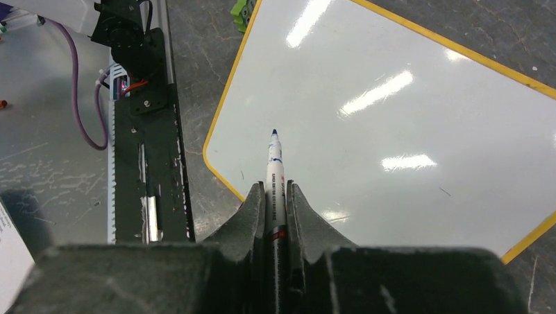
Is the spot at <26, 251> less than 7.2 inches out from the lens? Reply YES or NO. NO
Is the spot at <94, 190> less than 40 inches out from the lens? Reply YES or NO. YES
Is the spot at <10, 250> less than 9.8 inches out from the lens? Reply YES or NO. NO
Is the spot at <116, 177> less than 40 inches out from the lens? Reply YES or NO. YES
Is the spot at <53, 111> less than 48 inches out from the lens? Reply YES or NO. YES
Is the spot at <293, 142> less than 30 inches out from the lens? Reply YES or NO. YES
